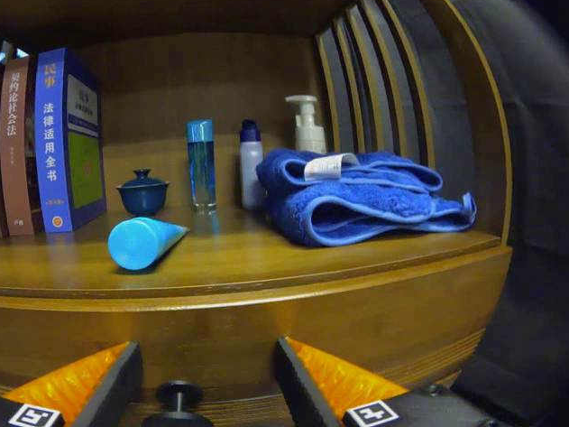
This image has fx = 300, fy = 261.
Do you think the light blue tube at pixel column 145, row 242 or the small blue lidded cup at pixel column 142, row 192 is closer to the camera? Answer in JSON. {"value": "light blue tube"}
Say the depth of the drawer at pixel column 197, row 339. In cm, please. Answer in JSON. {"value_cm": 13.1}
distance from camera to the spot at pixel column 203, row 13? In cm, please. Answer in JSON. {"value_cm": 37.2}
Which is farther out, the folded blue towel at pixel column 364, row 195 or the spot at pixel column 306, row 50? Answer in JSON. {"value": "spot at pixel column 306, row 50"}
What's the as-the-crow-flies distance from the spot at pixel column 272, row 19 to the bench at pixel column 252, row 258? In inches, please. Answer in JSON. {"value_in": 19.1}
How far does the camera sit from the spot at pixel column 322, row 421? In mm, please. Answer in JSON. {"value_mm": 72}
